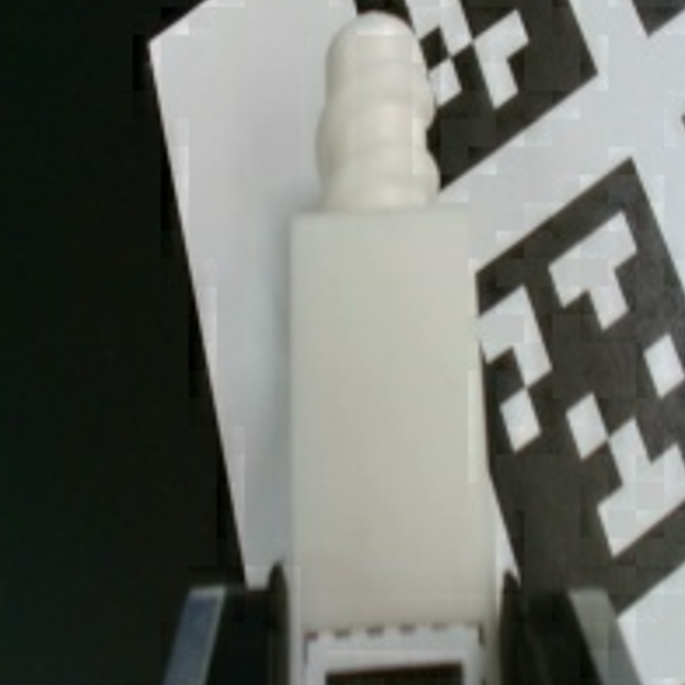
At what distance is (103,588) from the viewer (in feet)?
0.40

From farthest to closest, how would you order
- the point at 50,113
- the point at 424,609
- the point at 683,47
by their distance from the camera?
1. the point at 50,113
2. the point at 683,47
3. the point at 424,609

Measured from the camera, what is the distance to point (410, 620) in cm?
7.9

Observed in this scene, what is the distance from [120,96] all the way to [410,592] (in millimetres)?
112

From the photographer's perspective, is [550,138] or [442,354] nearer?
[442,354]

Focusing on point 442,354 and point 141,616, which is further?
point 141,616

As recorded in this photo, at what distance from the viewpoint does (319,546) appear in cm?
8.1

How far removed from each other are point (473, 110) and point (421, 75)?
2.3 centimetres

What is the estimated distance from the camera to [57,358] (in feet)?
0.44

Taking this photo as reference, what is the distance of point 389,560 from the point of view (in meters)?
0.08

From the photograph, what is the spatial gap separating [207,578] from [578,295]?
0.09m

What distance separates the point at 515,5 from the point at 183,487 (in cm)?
10.3

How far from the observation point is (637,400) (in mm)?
113

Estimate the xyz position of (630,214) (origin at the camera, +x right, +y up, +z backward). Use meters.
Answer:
(0.064, 0.016, -0.121)

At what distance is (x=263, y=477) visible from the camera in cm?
12.1

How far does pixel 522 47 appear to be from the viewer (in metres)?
0.13

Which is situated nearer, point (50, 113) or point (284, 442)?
point (284, 442)

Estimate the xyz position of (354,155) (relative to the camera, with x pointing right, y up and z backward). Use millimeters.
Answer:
(2, 21, -108)

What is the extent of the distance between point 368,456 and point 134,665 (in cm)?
6.6

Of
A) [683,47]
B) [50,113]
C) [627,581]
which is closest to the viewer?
[627,581]

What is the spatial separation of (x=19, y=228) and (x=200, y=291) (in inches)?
1.99

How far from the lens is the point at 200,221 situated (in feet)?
0.45

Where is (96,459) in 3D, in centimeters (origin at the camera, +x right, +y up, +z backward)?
(-5.6, -1.5, -12.8)
